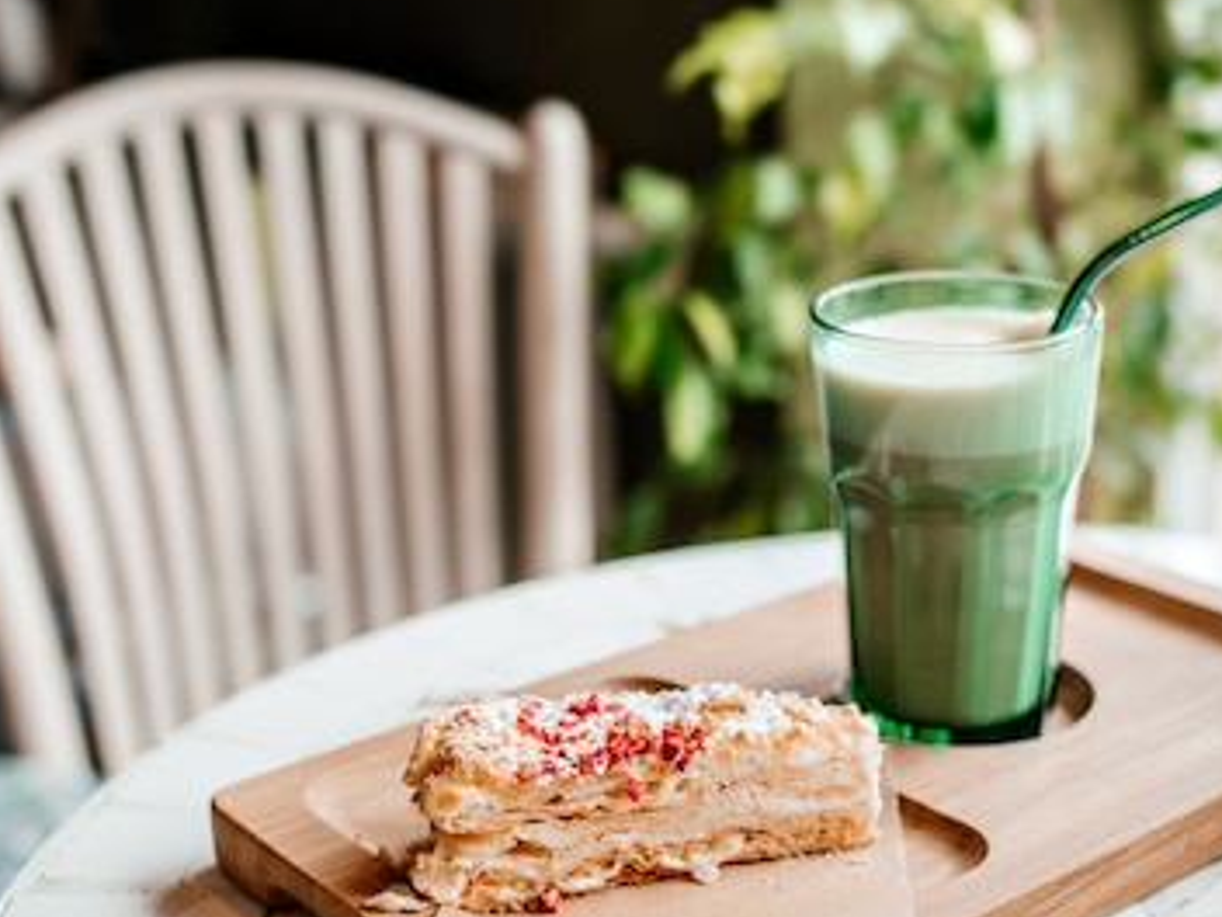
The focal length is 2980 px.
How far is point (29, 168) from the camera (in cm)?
119.6
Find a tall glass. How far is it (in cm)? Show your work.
Position in the image: (952, 491)
Opposite edges: (952, 272), (956, 741)
Span in pixels = √((956 − 952)² + (741 − 272)²) = 469 px
Actual span ≈ 13.7 cm
Distance from the camera = focal length × actual span / span in pixels = 2980 × 13.7 / 469 = 87.0 cm
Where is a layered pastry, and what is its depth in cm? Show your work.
Position in the image: (633, 790)
Opposite edges: (421, 811), (880, 762)
Span in pixels = √((880 − 421)² + (811 − 762)²) = 462 px
Actual span ≈ 12.2 cm
Distance from the camera = focal length × actual span / span in pixels = 2980 × 12.2 / 462 = 78.7 cm
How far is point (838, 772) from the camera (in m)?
0.80
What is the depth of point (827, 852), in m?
0.80
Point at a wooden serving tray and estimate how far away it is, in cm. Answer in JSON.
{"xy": [973, 824], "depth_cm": 81.8}
